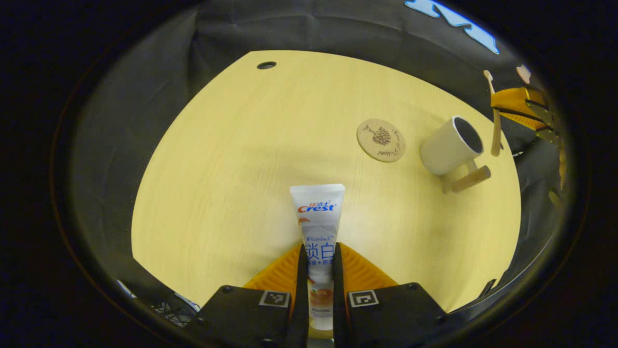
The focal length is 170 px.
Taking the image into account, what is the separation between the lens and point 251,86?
1.022 feet

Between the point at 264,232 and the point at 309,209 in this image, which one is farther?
the point at 264,232

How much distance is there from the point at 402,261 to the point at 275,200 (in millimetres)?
216

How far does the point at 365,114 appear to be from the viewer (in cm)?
28.8

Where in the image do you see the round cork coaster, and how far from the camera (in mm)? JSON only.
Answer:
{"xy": [381, 140], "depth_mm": 264}

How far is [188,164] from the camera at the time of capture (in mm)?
232

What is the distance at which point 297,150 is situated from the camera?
0.252m

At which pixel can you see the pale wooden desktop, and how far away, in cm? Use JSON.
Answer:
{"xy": [253, 158], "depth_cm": 24.5}

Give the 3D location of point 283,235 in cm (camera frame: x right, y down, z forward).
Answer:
(-3.5, 9.1, 20.3)

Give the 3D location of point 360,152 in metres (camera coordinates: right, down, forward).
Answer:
(0.082, -0.040, 0.255)

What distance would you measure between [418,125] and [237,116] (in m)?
0.371

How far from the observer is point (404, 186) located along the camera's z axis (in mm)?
235

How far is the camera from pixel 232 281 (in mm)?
169

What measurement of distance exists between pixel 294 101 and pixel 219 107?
16.0 cm

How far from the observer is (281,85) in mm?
313

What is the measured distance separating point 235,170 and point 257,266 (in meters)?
0.160

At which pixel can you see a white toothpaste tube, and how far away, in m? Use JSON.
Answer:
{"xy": [317, 220], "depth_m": 0.114}

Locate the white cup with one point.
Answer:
(448, 146)

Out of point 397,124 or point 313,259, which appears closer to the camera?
point 313,259

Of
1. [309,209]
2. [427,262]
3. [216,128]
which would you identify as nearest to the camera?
[309,209]

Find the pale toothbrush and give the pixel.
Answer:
[495,122]

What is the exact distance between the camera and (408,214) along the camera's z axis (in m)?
0.217
